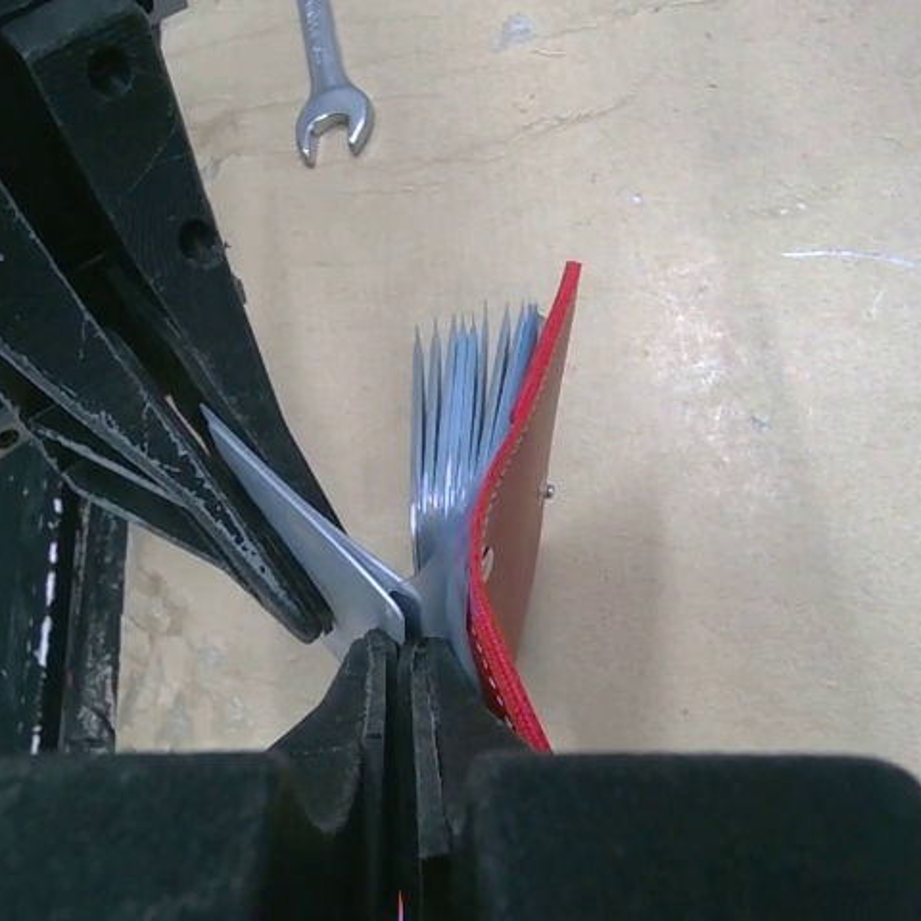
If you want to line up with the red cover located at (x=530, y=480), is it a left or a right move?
Right, I think.
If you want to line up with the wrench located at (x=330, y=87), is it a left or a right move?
Left, I think.
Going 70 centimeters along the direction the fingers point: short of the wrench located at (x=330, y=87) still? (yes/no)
no
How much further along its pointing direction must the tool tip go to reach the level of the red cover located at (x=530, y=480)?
3.6 centimeters or so.
